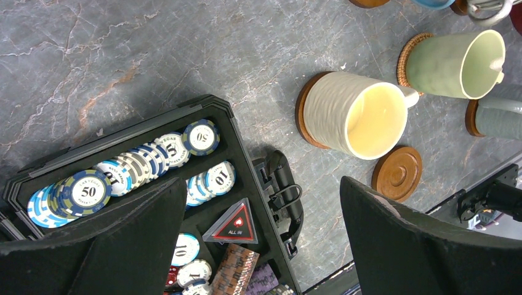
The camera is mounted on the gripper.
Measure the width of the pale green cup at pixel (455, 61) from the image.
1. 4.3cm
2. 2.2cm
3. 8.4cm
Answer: 3
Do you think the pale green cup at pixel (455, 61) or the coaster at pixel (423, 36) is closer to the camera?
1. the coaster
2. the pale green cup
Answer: 2
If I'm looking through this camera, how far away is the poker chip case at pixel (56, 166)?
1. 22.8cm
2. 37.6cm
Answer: 1
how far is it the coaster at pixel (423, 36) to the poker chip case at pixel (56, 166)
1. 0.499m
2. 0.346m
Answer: 1
